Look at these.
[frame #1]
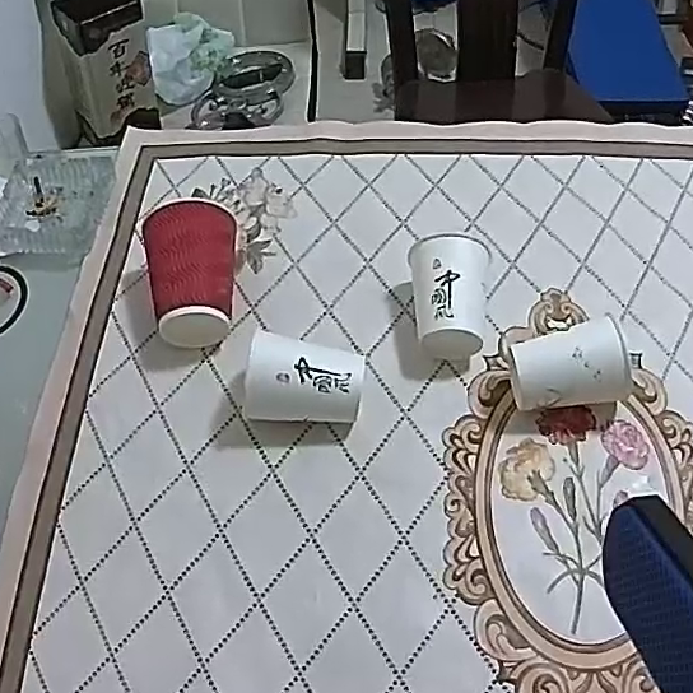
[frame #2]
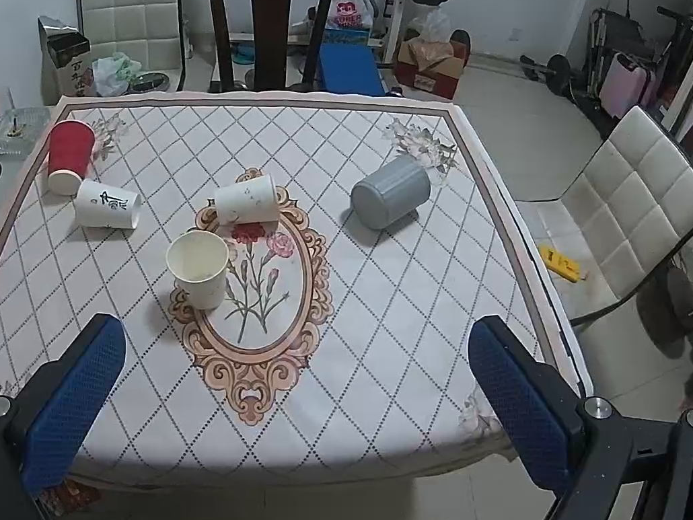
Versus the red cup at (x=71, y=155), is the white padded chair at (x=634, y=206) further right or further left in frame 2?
Right
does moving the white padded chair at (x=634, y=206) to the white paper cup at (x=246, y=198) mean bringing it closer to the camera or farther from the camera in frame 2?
Closer
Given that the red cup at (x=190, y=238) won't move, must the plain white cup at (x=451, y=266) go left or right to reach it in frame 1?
Left
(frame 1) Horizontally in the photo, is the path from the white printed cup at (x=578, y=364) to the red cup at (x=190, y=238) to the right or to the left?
Left
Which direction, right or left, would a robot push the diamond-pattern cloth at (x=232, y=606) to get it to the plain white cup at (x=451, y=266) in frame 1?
Right
